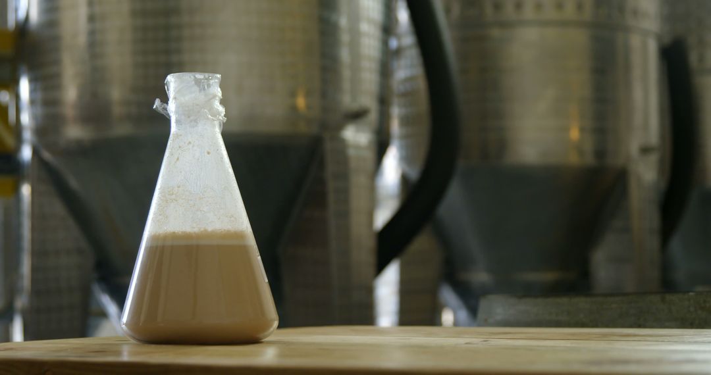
1. the depth at the flask neck, in cm? Just the number.
141
2. What is the depth value of the glass erlenmeyer flask, in cm? Just the number.
137
3. Point (x=220, y=209) is how far from the camera, in cm? Just the number.
138
4. Compute the norm of the vector from point (x=189, y=153) to the flask neck near (x=194, y=122). [cm] Just the number.
3
